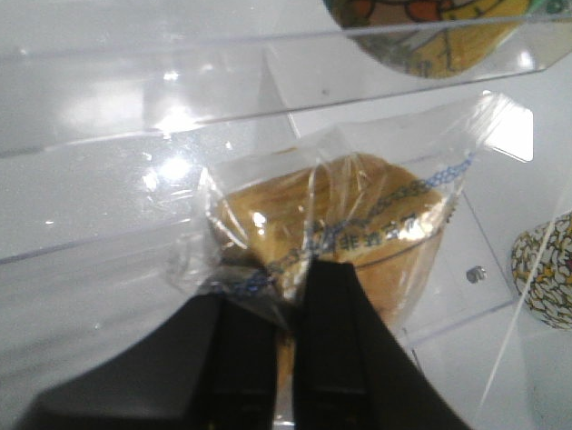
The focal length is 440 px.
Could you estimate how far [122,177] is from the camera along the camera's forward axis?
0.297m

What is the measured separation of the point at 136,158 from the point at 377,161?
0.199 meters

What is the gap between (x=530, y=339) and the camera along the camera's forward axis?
1.188 ft

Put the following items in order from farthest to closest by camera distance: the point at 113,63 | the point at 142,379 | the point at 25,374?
1. the point at 113,63
2. the point at 25,374
3. the point at 142,379

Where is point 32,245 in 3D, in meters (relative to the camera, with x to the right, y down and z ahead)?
(-0.149, 0.017, 0.266)

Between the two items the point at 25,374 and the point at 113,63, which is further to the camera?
the point at 113,63

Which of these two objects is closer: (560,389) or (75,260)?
(75,260)

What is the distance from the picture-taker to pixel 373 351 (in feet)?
0.271

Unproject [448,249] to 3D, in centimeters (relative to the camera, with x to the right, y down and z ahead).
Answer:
(13.2, 2.8, 36.6)

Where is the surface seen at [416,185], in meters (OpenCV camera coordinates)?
(0.046, -0.011, 0.157)

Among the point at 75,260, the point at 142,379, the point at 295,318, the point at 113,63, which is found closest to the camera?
the point at 142,379

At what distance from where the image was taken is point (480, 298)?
360 millimetres

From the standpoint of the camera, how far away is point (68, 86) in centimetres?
30.6

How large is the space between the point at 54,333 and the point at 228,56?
23.5cm

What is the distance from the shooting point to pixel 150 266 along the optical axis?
284 millimetres

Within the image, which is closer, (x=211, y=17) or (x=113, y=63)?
(x=113, y=63)

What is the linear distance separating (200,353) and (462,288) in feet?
1.056

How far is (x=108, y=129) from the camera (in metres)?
0.305

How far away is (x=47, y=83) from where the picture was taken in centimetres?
30.2

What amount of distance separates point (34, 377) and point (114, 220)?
0.096 m

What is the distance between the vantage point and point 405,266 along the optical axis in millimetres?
142

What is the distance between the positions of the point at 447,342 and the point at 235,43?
288 mm

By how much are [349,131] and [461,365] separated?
0.200m
